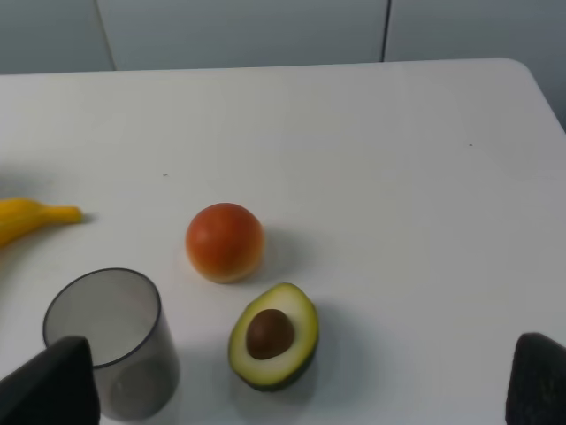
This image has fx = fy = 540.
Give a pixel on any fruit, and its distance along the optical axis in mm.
(224, 242), 418 mm
